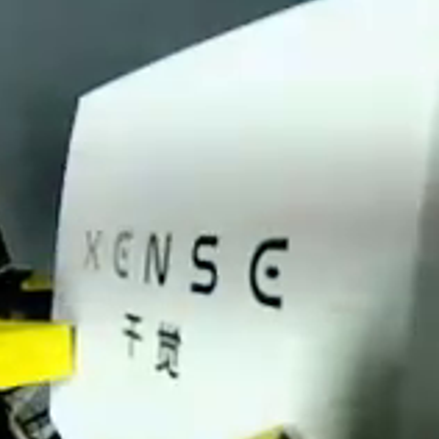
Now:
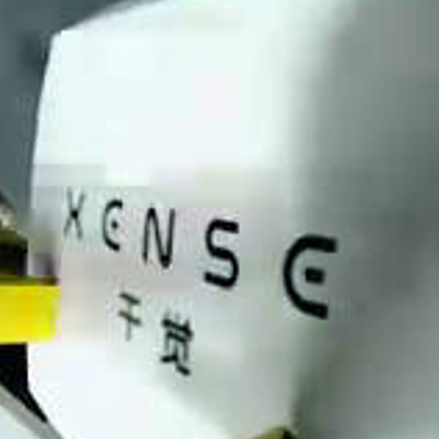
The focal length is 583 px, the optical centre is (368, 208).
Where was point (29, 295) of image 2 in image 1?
moved
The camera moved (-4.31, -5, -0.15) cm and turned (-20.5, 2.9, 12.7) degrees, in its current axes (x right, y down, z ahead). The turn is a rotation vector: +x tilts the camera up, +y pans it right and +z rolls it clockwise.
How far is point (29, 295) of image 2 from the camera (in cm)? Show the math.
Same point in image 1: it moved, so can't triangulate
Depth ~ 19.6 cm
